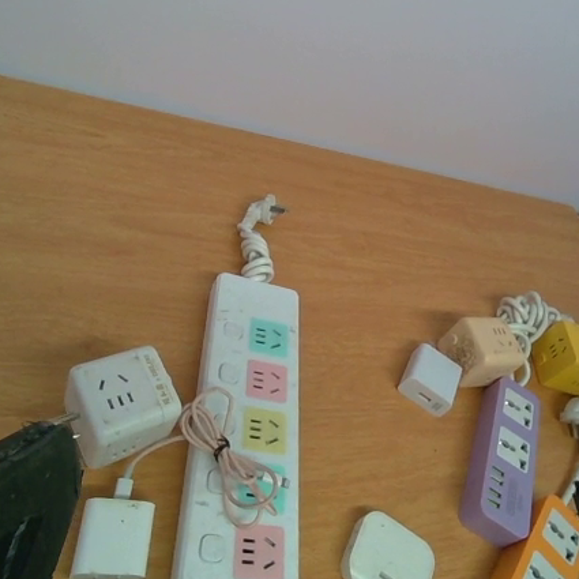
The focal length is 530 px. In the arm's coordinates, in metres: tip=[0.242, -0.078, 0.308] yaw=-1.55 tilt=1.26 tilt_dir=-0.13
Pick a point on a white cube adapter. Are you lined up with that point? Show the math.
White cube adapter: pixel (387, 561)
Going straight down, the gripper lands: below the image
Gap right in the image: about 0.183 m
Gap up in the image: about 0.075 m
Image right, in the arm's axes = (cos(yaw), sin(yaw)) = (cos(-1.55), sin(-1.55)) = (0.021, -1.000)
Image up, in the arm's axes = (-sin(yaw), cos(yaw)) = (1.000, 0.021)
Move = gap right * image right + gap up * image up = 0.183 * (0.021, -1.000) + 0.075 * (1.000, 0.021) = (0.079, -0.181) m
New position = tip + move = (0.242, -0.078) + (0.079, -0.181) = (0.321, -0.259) m
Length of the move = sqrt(0.079^2 + (-0.181)^2) = 0.197 m
Lined up (within 0.02 m)? 0.197 >= 0.02, so no
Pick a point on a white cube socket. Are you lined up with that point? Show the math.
White cube socket: pixel (429, 382)
Going straight down, the gripper lands: below the image
Gap right in the image: about 0.232 m
Gap up in the image: about 0.232 m
Image right, in the arm's axes = (cos(yaw), sin(yaw)) = (cos(-1.55), sin(-1.55)) = (0.021, -1.000)
Image up, in the arm's axes = (-sin(yaw), cos(yaw)) = (1.000, 0.021)
Move = gap right * image right + gap up * image up = 0.232 * (0.021, -1.000) + 0.232 * (1.000, 0.021) = (0.237, -0.227) m
New position = tip + move = (0.242, -0.078) + (0.237, -0.227) = (0.479, -0.305) m
Length of the move = sqrt(0.237^2 + (-0.227)^2) = 0.328 m
Lined up (within 0.02 m)? 0.328 >= 0.02, so no
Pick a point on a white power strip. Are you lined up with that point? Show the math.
White power strip: pixel (251, 337)
Going straight down, the gripper lands: below the image
Gap right in the image: about 0.055 m
Gap up in the image: about 0.226 m
Image right, in the arm's axes = (cos(yaw), sin(yaw)) = (cos(-1.55), sin(-1.55)) = (0.021, -1.000)
Image up, in the arm's axes = (-sin(yaw), cos(yaw)) = (1.000, 0.021)
Move = gap right * image right + gap up * image up = 0.055 * (0.021, -1.000) + 0.226 * (1.000, 0.021) = (0.227, -0.050) m
New position = tip + move = (0.242, -0.078) + (0.227, -0.050) = (0.469, -0.128) m
Length of the move = sqrt(0.227^2 + (-0.050)^2) = 0.232 m
Lined up (within 0.02 m)? 0.232 >= 0.02, so no
